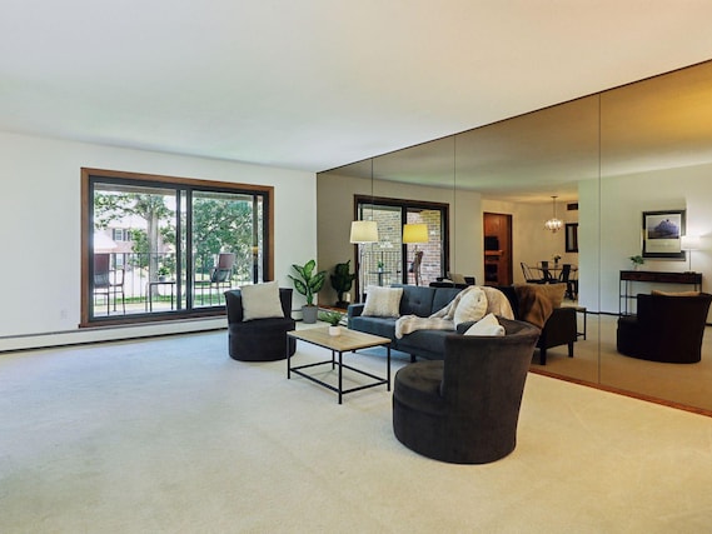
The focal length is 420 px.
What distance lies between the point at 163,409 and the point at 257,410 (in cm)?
74

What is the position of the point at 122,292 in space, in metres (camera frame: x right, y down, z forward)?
(-3.36, 0.36, 5.97)

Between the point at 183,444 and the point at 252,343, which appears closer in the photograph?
the point at 183,444

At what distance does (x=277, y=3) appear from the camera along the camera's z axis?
2467 mm

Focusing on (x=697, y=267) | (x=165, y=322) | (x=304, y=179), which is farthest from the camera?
(x=304, y=179)

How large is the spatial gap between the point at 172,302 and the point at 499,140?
5.06 meters

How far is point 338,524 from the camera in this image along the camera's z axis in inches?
74.8

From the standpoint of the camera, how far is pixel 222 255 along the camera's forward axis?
6.79 meters

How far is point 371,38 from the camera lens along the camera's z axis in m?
2.89

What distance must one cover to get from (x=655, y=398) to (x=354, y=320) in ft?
10.0

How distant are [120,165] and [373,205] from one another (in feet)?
12.5

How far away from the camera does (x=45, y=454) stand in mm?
2501

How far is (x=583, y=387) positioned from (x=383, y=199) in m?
4.00

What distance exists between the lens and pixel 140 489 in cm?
215

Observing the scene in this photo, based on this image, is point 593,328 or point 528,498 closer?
point 528,498

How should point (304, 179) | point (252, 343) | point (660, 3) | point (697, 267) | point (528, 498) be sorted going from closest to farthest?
point (528, 498), point (660, 3), point (697, 267), point (252, 343), point (304, 179)

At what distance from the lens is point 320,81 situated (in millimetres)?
3626

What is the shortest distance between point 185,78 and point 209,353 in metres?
3.07

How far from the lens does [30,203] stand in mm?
5146

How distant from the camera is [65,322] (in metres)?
5.39

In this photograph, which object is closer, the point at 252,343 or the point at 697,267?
the point at 697,267

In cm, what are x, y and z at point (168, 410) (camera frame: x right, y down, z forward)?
(-146, 111, 324)

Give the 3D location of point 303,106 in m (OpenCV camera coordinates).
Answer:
(-0.53, -1.61, 4.25)
